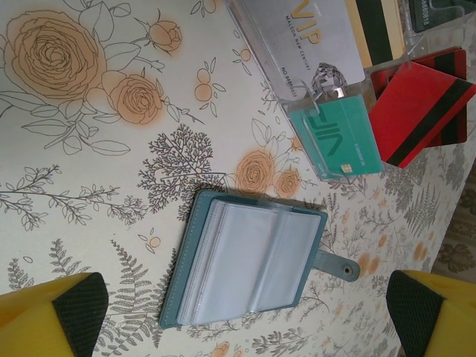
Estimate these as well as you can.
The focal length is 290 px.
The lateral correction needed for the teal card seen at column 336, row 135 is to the right.
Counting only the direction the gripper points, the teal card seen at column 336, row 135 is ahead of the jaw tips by 0.156m.
